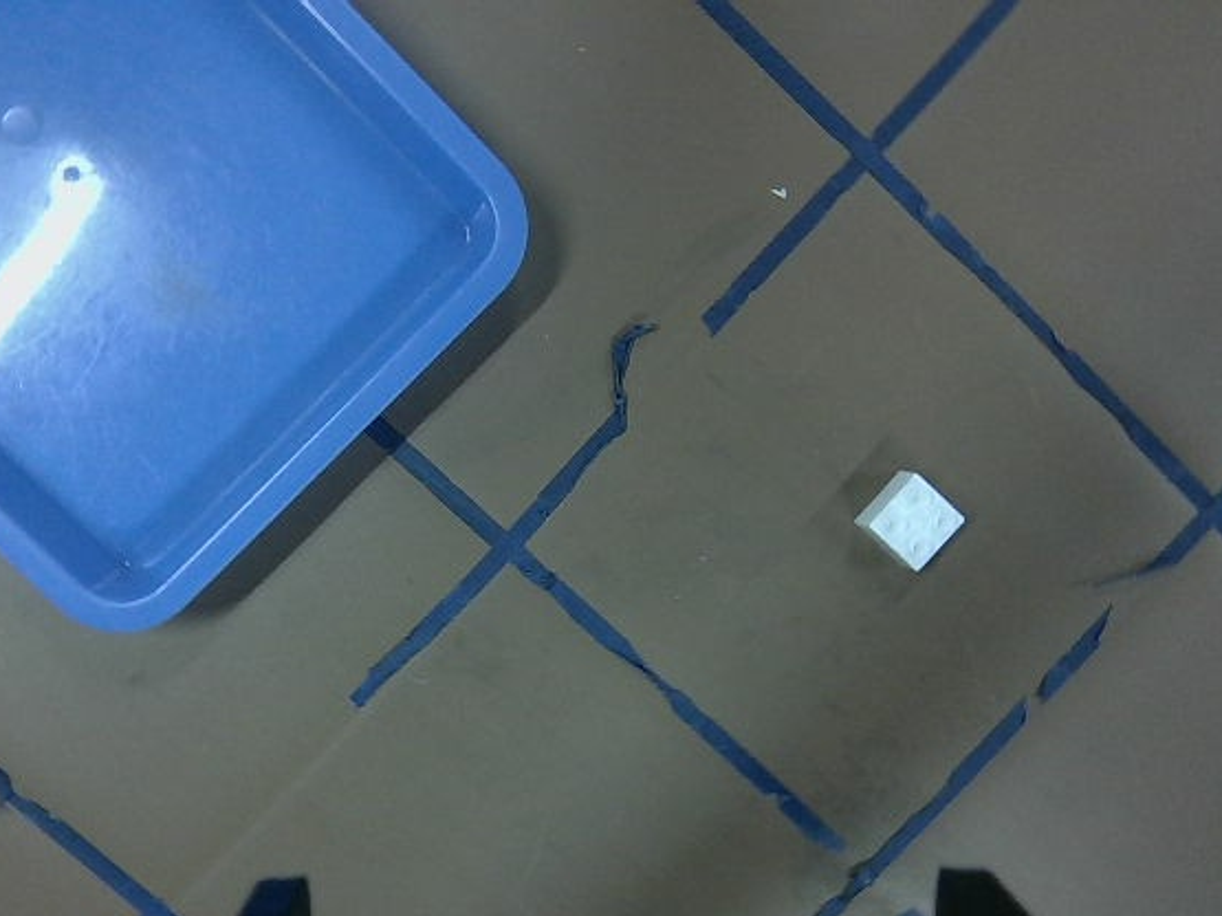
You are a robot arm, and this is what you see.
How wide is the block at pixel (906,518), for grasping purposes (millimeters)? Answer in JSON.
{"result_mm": 36}

